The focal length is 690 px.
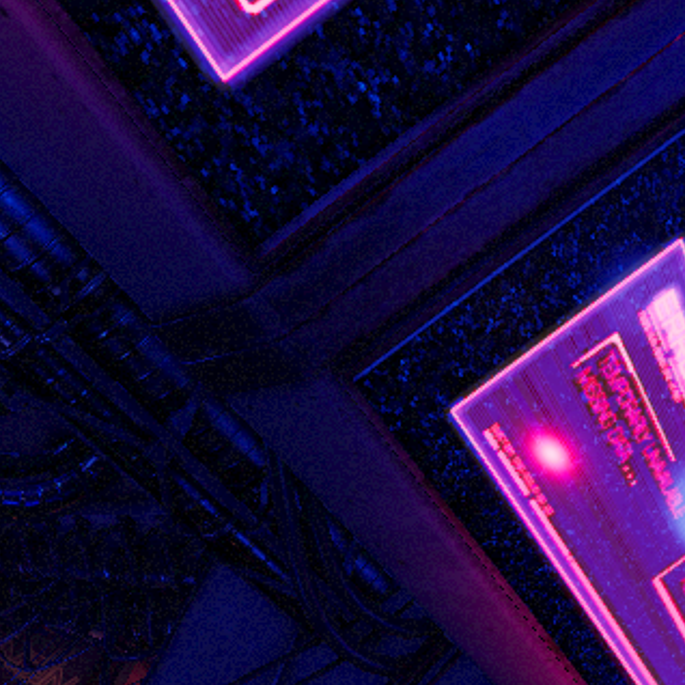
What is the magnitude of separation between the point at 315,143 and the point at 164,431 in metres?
4.11

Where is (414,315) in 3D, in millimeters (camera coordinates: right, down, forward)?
(218, -73, 2085)

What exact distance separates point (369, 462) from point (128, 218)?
42.6 inches

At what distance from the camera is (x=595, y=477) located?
2676 millimetres

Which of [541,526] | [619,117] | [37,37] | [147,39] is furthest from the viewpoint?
[541,526]

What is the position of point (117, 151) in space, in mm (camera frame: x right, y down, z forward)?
(-554, -461, 1748)

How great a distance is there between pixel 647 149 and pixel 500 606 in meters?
1.79

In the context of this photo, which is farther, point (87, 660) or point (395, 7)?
point (87, 660)

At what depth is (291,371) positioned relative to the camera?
2075mm

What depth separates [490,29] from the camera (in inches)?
75.9

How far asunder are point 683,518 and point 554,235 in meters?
1.53

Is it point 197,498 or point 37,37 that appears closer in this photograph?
point 37,37

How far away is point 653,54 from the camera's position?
2002mm

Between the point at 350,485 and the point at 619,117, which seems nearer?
the point at 619,117

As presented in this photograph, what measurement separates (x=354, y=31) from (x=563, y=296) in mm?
1068

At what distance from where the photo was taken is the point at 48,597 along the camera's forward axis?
1864 cm

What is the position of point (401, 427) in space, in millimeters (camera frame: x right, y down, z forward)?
(203, 298, 2329)

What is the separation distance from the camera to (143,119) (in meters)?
1.67

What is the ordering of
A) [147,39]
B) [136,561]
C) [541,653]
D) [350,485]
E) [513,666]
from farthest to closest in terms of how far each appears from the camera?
[136,561], [513,666], [541,653], [350,485], [147,39]

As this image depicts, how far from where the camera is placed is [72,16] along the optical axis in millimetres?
1650

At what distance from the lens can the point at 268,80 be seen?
1817 mm

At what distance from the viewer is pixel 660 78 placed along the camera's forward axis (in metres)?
2.03

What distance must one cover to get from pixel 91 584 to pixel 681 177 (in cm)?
1861
